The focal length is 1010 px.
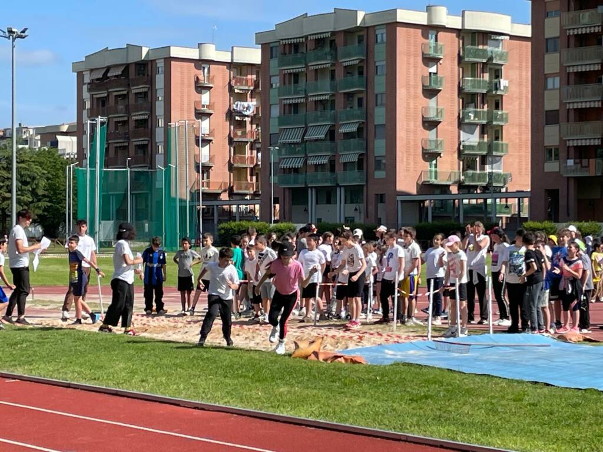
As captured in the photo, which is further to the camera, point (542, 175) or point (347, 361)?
point (542, 175)

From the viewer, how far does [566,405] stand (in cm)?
1128

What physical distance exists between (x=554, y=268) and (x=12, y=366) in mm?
10382

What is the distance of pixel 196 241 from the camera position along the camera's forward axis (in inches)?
2830

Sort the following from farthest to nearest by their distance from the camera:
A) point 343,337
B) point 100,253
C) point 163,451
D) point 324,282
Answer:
point 100,253 → point 324,282 → point 343,337 → point 163,451

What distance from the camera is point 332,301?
76.5ft

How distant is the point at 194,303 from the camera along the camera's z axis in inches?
926

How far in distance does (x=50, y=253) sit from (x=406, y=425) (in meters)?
63.2

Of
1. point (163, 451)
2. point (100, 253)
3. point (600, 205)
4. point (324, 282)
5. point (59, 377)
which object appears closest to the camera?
point (163, 451)

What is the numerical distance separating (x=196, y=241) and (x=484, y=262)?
52931mm

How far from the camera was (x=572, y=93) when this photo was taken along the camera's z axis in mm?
71875

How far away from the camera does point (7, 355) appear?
52.0ft

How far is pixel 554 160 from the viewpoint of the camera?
73562 mm

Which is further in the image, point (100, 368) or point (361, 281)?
point (361, 281)

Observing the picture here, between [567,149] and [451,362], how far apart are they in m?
61.0

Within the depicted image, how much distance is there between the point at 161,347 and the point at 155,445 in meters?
7.18

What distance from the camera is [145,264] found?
945 inches

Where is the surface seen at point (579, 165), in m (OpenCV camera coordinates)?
(19.65, -4.26, 71.62)

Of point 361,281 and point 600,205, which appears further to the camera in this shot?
point 600,205

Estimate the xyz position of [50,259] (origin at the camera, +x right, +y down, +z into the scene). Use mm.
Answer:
(-14125, 1909, 57188)

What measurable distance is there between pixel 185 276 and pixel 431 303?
7.68m

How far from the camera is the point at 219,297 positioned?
1669cm

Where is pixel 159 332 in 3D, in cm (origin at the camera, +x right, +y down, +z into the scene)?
(-279, 208, 1989)
